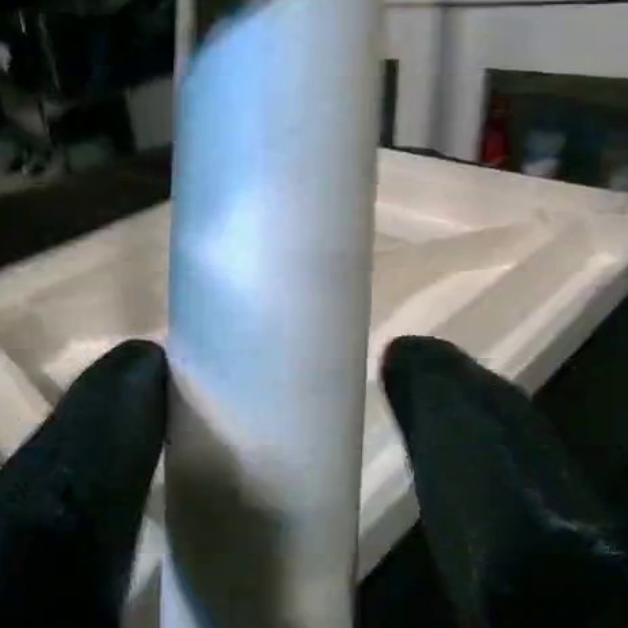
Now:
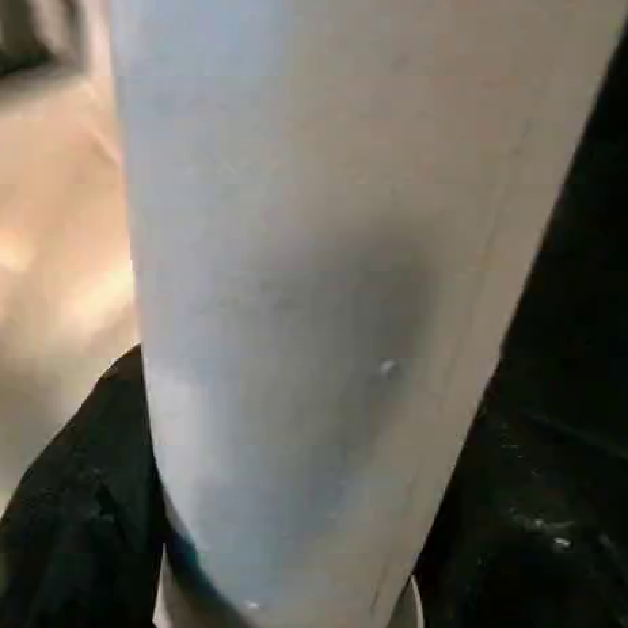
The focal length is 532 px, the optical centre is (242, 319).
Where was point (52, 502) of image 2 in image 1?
on the gripper
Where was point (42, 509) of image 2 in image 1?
on the gripper
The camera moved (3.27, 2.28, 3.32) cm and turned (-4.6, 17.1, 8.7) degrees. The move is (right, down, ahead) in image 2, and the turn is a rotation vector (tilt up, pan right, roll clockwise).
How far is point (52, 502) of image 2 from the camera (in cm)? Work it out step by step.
Match in image 1: it moves with the camera, so can't triangulate
Depth by eye ≈ 6.3 cm
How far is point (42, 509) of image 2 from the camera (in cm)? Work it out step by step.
Match in image 1: it moves with the camera, so can't triangulate
Depth by eye ≈ 6.2 cm
